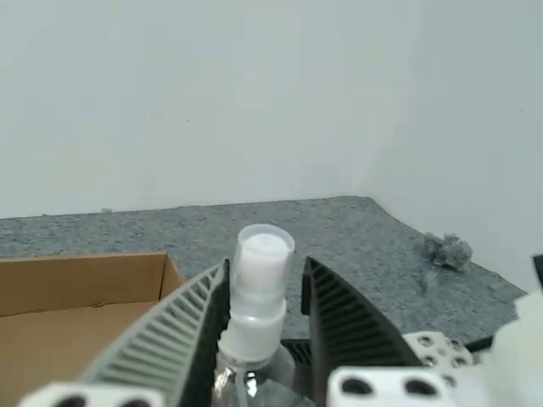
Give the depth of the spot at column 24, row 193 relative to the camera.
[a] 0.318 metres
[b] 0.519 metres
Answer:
b
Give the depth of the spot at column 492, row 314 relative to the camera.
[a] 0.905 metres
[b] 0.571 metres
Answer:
b
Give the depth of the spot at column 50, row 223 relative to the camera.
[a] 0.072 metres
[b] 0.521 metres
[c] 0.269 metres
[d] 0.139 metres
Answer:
b
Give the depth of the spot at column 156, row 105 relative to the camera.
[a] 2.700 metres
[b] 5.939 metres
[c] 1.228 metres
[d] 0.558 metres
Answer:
d
